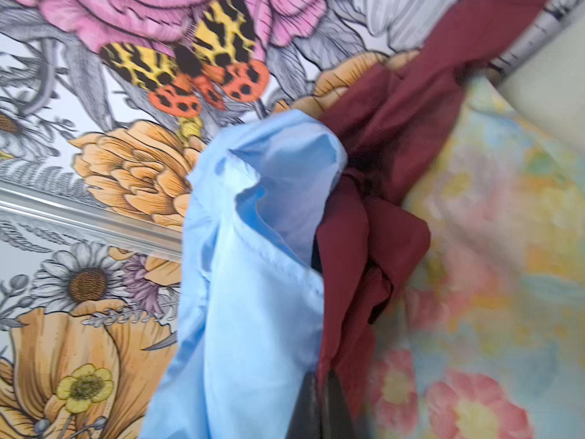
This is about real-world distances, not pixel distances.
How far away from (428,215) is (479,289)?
2.26 inches

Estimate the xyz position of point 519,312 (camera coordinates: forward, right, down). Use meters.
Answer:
(0.132, 0.113, 0.043)

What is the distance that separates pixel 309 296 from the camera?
0.451ft

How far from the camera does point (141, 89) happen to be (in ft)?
1.018

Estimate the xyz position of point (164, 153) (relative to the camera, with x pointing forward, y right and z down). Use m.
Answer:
(0.389, -0.161, -0.078)

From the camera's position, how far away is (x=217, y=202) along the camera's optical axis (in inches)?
11.36

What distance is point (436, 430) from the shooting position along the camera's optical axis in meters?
0.146

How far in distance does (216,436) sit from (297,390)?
97 millimetres

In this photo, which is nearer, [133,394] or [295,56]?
[295,56]

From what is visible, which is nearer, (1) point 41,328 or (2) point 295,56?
(2) point 295,56

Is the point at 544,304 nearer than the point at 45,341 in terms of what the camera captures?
Yes

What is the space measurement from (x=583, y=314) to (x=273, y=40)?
261mm

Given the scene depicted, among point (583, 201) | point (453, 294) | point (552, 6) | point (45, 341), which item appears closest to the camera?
point (583, 201)

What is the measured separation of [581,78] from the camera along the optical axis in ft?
0.481

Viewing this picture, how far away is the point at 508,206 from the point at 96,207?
1.924ft

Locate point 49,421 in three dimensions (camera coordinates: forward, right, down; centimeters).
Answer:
(42.6, -32.9, 25.7)

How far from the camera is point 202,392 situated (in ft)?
0.687

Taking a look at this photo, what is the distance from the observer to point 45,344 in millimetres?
458

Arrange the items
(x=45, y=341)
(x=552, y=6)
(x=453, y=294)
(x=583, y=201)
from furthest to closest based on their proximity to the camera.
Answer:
(x=45, y=341)
(x=552, y=6)
(x=453, y=294)
(x=583, y=201)

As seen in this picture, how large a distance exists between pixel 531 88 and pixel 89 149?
47.4 cm

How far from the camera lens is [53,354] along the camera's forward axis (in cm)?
45.6

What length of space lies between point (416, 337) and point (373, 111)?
0.176 meters

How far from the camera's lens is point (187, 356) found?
0.235m
